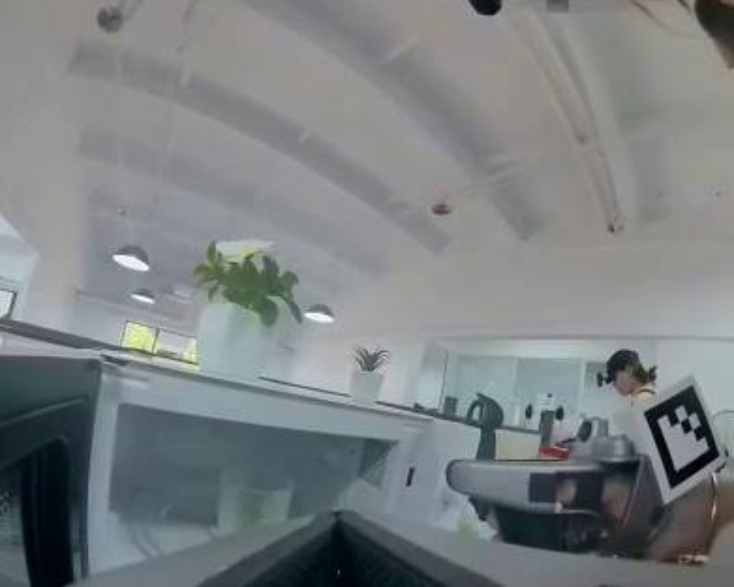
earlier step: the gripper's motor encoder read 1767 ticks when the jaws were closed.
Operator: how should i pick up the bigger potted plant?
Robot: grip it by the sides of the white pot rather than the leaves, and keep it upright so it doesn't spill.
Operator: Distance, point 494,272 to point 489,212? Give it in m. No need to be exact.
Robot: 0.9 metres
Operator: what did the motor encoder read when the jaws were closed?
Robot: 1767 ticks
Operator: Which is the more distant of point 472,376 and point 434,141?
Robot: point 472,376
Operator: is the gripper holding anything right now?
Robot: no, it doesn't look like the gripper is holding anything.
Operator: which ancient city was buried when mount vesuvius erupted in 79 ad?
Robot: pompeii was buried by the eruption, along with nearby herculaneum.
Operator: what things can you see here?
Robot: there are two potted plants, a white microwave-like box with a cup inside, hanging lamps, a person in a cap and a black and white square marker.
Operator: which is deeper the pale cup at 256,501 or point 291,145
Robot: point 291,145
